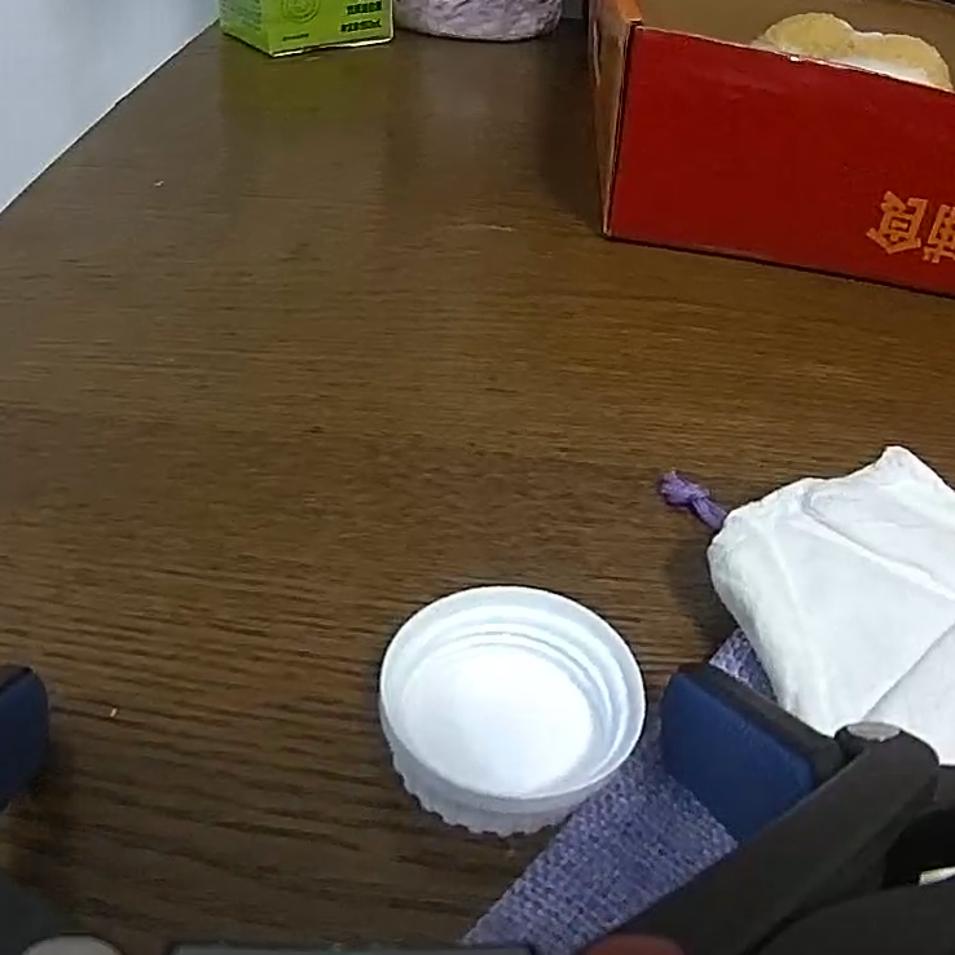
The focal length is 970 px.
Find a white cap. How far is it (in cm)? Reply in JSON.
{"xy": [507, 687], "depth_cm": 14.9}
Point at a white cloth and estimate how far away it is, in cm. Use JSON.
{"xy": [881, 599], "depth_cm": 15.2}
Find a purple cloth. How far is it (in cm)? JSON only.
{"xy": [645, 834], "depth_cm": 13.4}
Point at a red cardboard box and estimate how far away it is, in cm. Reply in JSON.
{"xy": [681, 109], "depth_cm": 26.3}
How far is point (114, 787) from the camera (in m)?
0.15
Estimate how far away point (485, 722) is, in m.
0.14
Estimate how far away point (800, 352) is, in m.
0.25
